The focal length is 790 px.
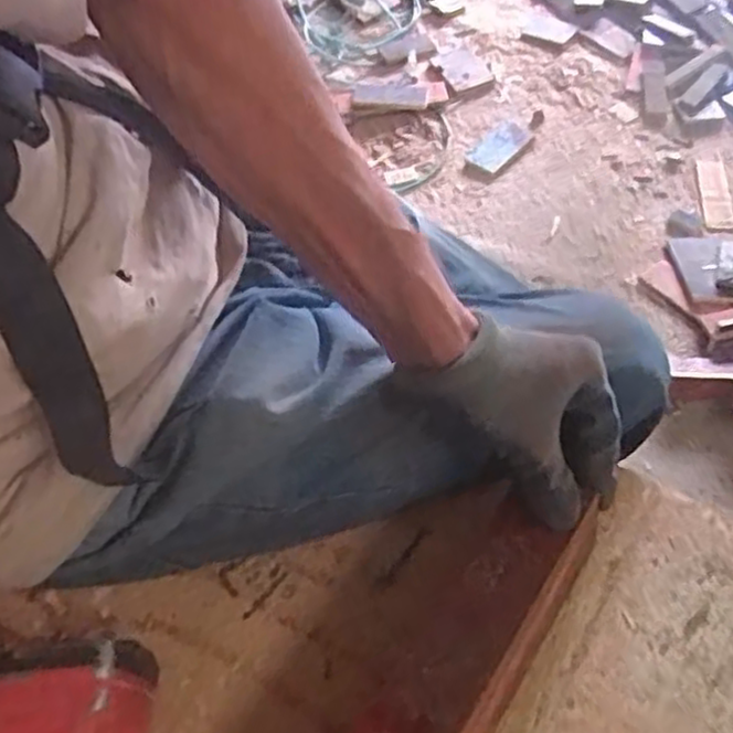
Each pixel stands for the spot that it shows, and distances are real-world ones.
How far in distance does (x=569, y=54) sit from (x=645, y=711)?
190.0cm

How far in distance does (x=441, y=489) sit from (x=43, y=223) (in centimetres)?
27.3

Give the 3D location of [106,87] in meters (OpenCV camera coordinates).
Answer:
(-0.138, -0.150, 0.446)

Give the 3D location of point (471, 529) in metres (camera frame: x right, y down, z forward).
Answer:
(0.069, 0.105, 0.504)

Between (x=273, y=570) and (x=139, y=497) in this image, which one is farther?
(x=273, y=570)

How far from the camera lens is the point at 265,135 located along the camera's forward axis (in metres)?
0.389

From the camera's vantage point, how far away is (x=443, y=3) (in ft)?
7.323

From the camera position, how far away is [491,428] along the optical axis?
0.398m

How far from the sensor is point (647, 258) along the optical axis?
5.115 ft

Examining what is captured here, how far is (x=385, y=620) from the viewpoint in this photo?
18.94 inches

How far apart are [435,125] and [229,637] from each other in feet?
5.348

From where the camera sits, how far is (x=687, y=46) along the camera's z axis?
6.472 feet

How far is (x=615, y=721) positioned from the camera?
432 millimetres

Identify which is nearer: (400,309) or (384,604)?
(400,309)

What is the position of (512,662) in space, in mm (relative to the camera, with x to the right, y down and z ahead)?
(79, 157, 412)

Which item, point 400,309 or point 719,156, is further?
point 719,156

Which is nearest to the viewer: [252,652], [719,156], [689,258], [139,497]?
[139,497]

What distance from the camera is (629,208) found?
165.2 centimetres

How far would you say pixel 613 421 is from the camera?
1.454 feet

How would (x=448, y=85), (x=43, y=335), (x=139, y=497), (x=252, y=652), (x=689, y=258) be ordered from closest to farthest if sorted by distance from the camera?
(x=43, y=335)
(x=139, y=497)
(x=252, y=652)
(x=689, y=258)
(x=448, y=85)

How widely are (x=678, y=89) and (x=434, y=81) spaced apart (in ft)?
2.001

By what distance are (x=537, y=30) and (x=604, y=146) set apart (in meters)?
0.512

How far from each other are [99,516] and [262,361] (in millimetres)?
118
